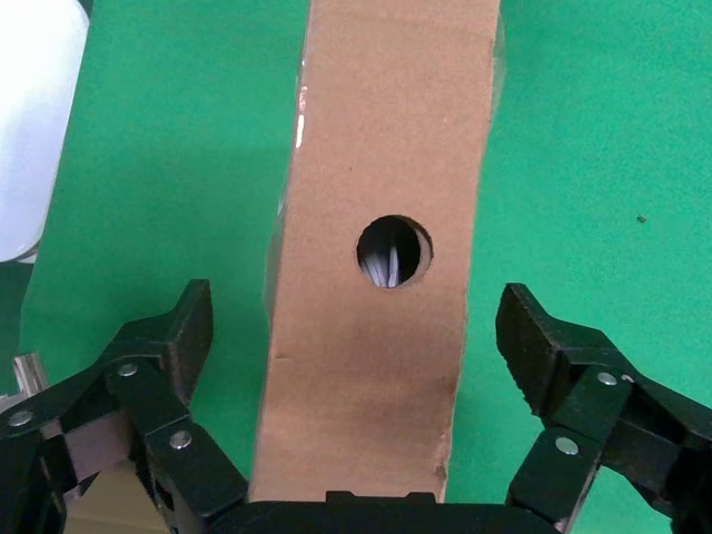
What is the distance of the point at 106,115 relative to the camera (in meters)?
0.349

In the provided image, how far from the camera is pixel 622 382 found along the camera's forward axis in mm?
108

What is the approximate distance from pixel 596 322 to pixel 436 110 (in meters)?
0.289

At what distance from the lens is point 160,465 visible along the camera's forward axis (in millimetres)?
77

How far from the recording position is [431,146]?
124 millimetres

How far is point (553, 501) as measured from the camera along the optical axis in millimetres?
74

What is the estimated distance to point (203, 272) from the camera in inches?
13.78

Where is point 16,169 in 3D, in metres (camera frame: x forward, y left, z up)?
(0.751, 0.551, 0.158)

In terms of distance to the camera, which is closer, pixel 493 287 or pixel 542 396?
pixel 542 396

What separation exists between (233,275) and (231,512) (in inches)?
11.55

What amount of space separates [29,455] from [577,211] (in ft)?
1.187

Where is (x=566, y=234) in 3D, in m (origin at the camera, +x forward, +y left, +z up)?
(0.359, -0.152, 0.024)

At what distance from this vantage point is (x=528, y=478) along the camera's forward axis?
79 mm

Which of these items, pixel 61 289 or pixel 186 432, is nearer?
pixel 186 432

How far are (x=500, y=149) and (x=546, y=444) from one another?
307mm

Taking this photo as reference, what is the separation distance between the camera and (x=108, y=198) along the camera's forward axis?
13.71 inches

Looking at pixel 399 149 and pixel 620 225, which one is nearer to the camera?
pixel 399 149

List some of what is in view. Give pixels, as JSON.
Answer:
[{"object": "small brown holed cardboard box", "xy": [385, 223]}]
